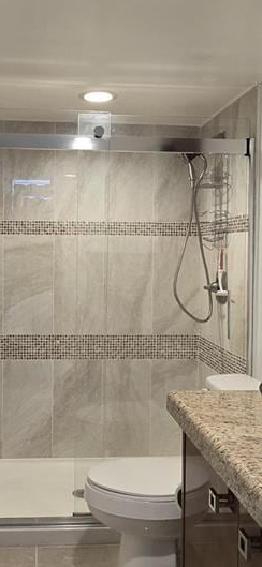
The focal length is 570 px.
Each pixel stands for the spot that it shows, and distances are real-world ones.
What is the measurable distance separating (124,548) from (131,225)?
1.47 metres

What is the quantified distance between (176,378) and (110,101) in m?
1.46

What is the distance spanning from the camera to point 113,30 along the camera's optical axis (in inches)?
83.6

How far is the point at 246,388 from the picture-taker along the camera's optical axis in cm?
234

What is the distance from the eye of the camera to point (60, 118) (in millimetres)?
2682

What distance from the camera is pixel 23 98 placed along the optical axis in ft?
9.70

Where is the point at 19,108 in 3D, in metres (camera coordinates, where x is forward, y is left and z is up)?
(2.65, 0.53, 0.84)

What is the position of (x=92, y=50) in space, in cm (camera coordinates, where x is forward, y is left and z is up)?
(232, 16, 97)

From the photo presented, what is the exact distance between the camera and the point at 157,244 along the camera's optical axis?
2937 millimetres

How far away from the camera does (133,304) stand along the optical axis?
115 inches

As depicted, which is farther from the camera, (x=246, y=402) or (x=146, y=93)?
(x=146, y=93)

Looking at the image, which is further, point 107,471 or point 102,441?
point 102,441

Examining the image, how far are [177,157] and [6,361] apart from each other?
4.79ft

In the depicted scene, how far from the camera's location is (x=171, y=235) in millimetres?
2948

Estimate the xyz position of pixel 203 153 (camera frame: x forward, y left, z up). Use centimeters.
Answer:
(281, -35, 64)

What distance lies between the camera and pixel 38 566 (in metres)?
2.53

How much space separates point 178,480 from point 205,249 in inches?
45.4

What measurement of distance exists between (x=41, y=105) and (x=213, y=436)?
2.28 metres

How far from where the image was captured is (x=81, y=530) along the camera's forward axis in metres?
2.75

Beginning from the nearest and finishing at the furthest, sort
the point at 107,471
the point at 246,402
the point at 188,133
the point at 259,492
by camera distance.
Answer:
1. the point at 259,492
2. the point at 246,402
3. the point at 107,471
4. the point at 188,133

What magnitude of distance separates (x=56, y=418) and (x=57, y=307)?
0.61m

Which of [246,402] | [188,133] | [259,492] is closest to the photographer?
[259,492]

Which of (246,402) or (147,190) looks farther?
(147,190)
